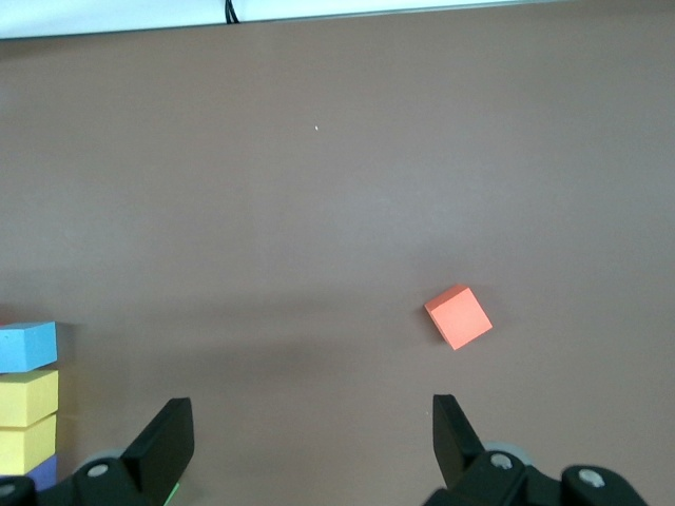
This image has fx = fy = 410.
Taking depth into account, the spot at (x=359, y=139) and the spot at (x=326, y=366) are 34 cm apart.
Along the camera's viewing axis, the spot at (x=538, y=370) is 60 cm out.
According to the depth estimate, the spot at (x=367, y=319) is 60 cm from the camera.
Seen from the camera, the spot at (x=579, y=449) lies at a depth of 60 cm.
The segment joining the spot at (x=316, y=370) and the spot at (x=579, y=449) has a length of 41 cm.
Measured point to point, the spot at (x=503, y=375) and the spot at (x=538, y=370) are 5 cm apart.
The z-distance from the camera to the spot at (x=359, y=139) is 60 cm.
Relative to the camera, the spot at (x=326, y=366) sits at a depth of 60 cm.
